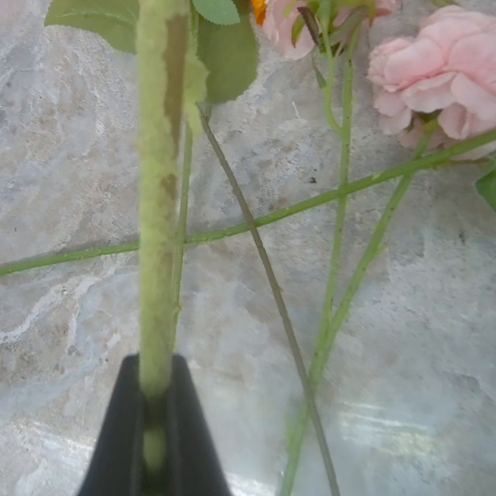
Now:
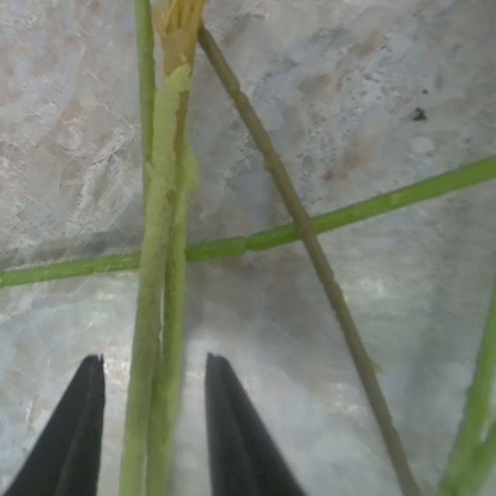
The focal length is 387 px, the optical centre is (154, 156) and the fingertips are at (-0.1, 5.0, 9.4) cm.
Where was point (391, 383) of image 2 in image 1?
[300, 316]
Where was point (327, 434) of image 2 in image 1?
[269, 347]
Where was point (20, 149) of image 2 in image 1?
[117, 188]
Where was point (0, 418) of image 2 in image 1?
[88, 339]
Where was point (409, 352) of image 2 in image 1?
[310, 299]
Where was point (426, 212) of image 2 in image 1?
[317, 227]
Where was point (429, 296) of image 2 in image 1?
[320, 270]
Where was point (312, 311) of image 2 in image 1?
[262, 277]
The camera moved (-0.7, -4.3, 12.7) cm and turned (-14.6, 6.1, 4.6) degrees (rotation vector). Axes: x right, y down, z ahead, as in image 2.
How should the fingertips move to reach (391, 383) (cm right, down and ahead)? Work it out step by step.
Same point in image 1: (300, 316)
Lens distortion: small
Without the rotation = (300, 316) rotated by (14.6, -6.1, -4.6) degrees = (254, 197)
Disparity in y = 197 - 383 = -186 px
Pixels from centre = 197 - 156 = 41 px
Depth = (focal length × move down - pixels from centre × move ahead) / disparity = (387 × (-4.3) - 41 × 12.7) / (-186) = (-1664.1 - 520.7) / (-186) = -2184.8 / (-186) = 11.7 cm
Right of the camera ≈ 7.3 cm
Down from the camera ≈ 6.4 cm
From the fingertips = (right, down, depth) - fingertips = (7.3, 6.4, 11.7) - (-0.1, 5.0, 9.4) = (7.4, 1.4, 2.3) cm
Between the fingers? no
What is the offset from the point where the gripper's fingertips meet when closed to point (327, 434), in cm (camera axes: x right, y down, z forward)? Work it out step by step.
Same point in image 1: (269, 347)
Lens distortion: small
Without the rotation = (269, 347) rotated by (14.6, -6.1, -4.6) degrees = (227, 226)
Disparity in y = 226 - 434 = -208 px
Pixels from centre = 226 - 156 = 70 px
Depth = (focal length × move down - pixels from centre × move ahead) / disparity = (387 × (-4.3) - 70 × 12.7) / (-208) = (-1664.1 - 889) / (-208) = -2553.1 / (-208) = 12.3 cm
Right of the camera ≈ 5.6 cm
Down from the camera ≈ 8.3 cm
From the fingertips = (right, down, depth) - fingertips = (5.6, 8.3, 12.3) - (-0.1, 5.0, 9.4) = (5.7, 3.3, 2.9) cm
Between the fingers? no
